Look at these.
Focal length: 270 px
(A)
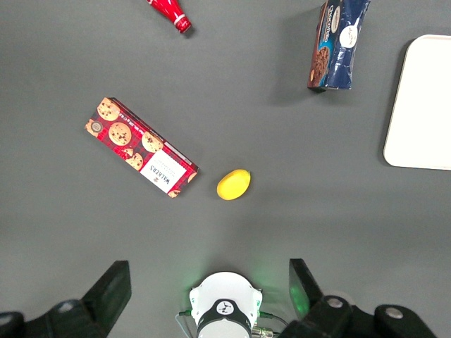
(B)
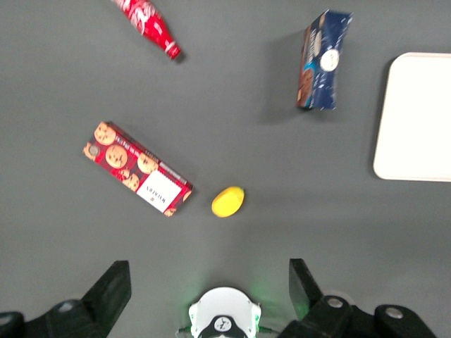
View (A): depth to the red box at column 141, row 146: 562 millimeters
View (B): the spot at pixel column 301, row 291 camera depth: 121 millimeters
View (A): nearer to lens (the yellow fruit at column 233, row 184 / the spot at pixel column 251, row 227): the yellow fruit at column 233, row 184
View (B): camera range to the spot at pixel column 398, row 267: 621 millimeters
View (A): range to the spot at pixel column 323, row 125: 583 millimeters
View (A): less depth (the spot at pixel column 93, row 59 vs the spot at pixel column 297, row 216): the spot at pixel column 93, row 59
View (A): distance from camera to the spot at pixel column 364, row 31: 522 millimeters
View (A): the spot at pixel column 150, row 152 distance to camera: 566 millimeters
